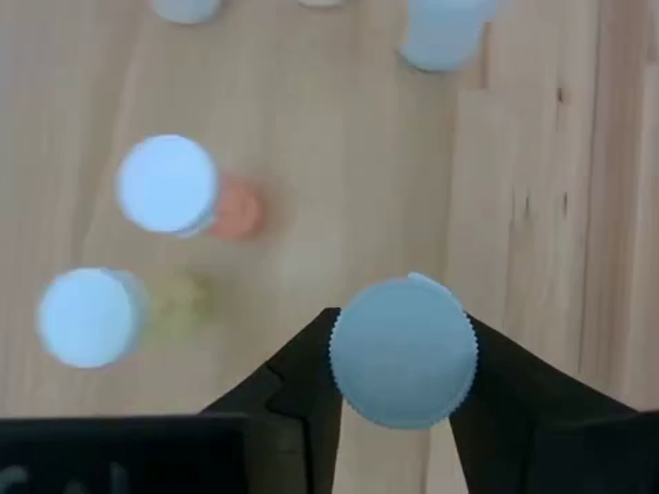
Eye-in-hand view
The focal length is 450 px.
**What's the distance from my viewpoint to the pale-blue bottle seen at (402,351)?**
approx. 7.7 centimeters

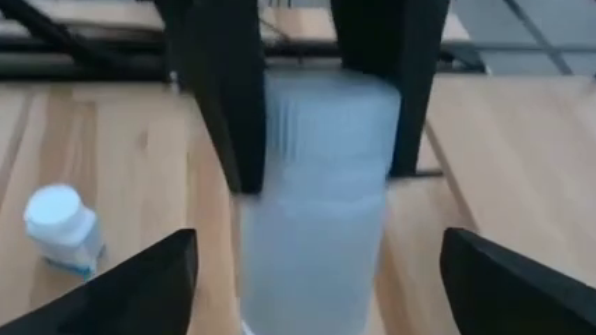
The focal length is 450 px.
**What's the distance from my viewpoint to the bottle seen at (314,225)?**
approx. 9.4 centimeters

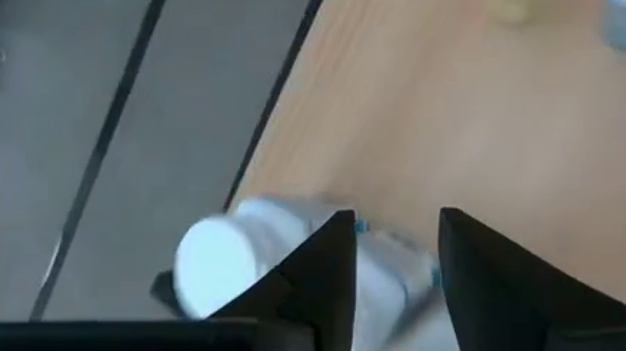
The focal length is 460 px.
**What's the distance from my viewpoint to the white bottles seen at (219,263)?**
approx. 16.3 centimeters

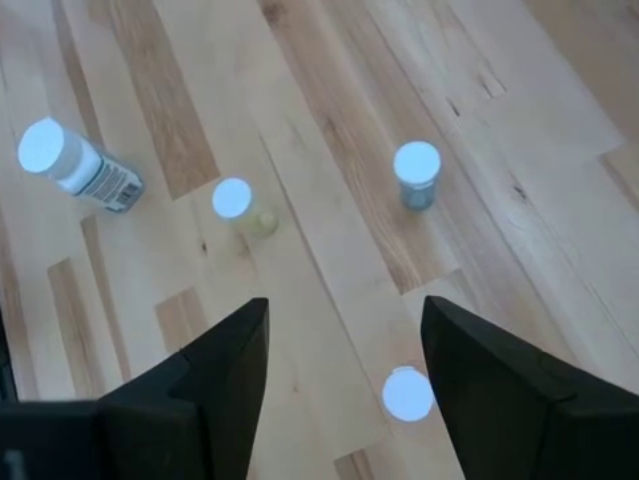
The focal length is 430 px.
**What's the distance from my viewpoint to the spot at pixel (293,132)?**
approx. 34.5 centimeters

